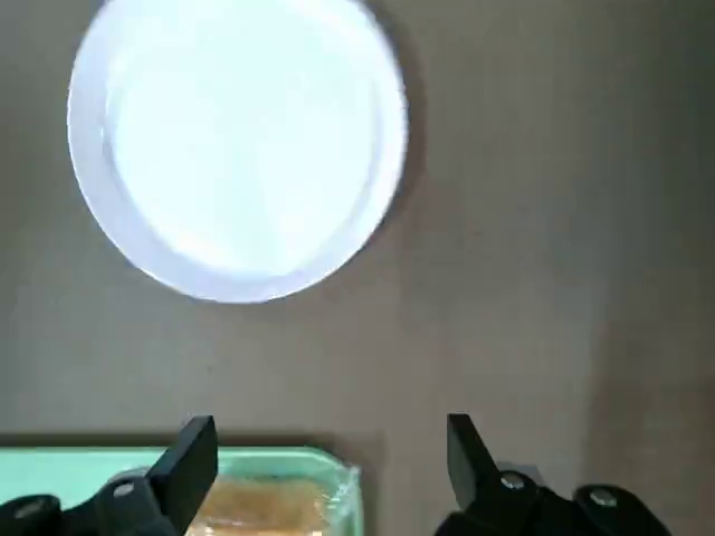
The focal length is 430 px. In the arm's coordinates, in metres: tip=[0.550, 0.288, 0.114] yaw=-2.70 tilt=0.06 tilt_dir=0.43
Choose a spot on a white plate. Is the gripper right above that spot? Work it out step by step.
White plate: pixel (237, 127)
Going straight down, the gripper lands at: (356, 338)
Gap right in the picture ≈ -0.066 m
Gap up in the picture ≈ 0.126 m
Picture right, in the arm's axes = (cos(yaw), sin(yaw)) = (cos(-2.70), sin(-2.70)) = (-0.904, -0.427)
Picture up, in the arm's axes = (-sin(yaw), cos(yaw)) = (0.427, -0.904)
Move = gap right · picture right + gap up · picture up = -0.066 · (-0.904, -0.427) + 0.126 · (0.427, -0.904) = (0.113, -0.086) m
Goal = tip + move = (0.550, 0.288) + (0.113, -0.086) = (0.663, 0.202) m
Distance to move = √(0.113² + (-0.086)²) = 0.142 m
Lined up (within 0.02 m)? 0.142 ≥ 0.02, so no
